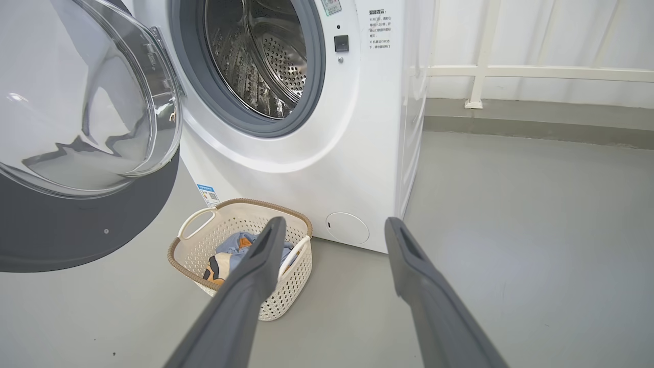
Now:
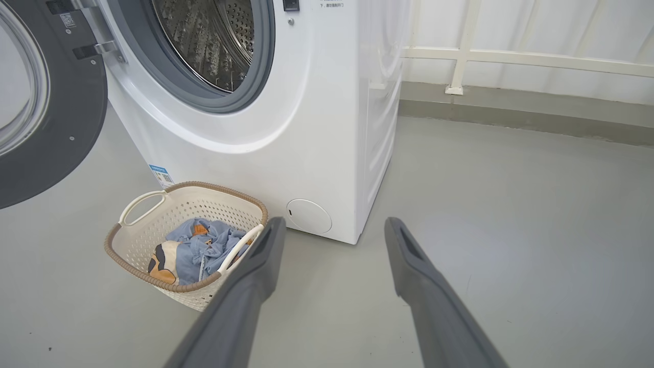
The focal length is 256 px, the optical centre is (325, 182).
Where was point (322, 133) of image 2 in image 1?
[364, 152]
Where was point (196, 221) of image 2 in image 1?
[241, 234]
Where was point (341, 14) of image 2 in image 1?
[387, 53]
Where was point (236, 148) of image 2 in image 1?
[281, 168]
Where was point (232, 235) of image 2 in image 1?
[283, 246]
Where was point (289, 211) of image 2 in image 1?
[328, 224]
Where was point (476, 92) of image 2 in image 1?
[496, 105]
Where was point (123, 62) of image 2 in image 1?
[183, 95]
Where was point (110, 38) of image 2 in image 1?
[174, 73]
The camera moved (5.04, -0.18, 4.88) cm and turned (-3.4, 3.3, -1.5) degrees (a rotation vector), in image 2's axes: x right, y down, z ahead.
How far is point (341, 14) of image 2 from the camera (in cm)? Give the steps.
Match in image 1: (387, 53)
Lens distortion: small
Corrected for the turn = (387, 53) rotated by (3.4, -3.3, 1.5) degrees = (377, 37)
Disparity in x = 377 − 341 = 36 px
Pixels from centre = 377 − 325 = 52 px
Depth = (focal length × move right − pixels from centre × move ahead) / disparity = (256 × 5.04 − 52 × 4.88) / 36 = (1290.24 − 253.76) / 36 = 1036.48 / 36 = 28.8 cm
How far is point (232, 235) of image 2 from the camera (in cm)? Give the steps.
Match in image 1: (283, 246)
Lens distortion: small
Corrected for the turn = (283, 246) rotated by (3.4, -3.3, 1.5) degrees = (267, 229)
Disparity in x = 267 − 232 = 35 px
Pixels from centre = 267 − 325 = -58 px
Depth = (focal length × move right − pixels from centre × move ahead) / disparity = (256 × 5.04 − (-58) × 4.88) / 35 = (1290.24 − (-283.04)) / 35 = 1573.28 / 35 = 45.0 cm
